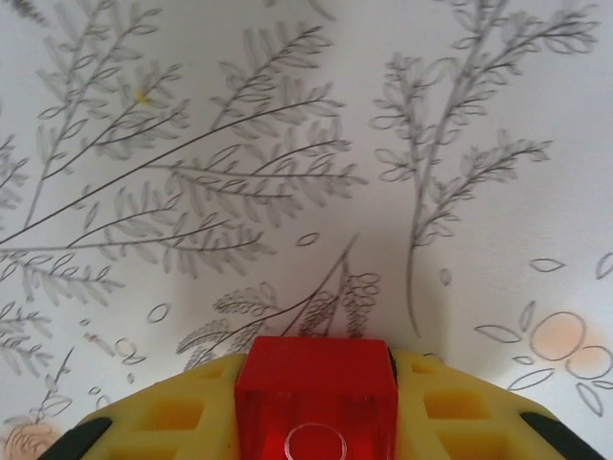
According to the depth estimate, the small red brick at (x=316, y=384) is 74 mm from the camera.
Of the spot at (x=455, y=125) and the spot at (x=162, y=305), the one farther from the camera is the spot at (x=162, y=305).
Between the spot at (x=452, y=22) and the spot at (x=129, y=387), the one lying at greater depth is the spot at (x=129, y=387).
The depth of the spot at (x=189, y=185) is 93 mm.
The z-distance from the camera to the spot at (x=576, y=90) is 75 mm.
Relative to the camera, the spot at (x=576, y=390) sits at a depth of 89 mm.
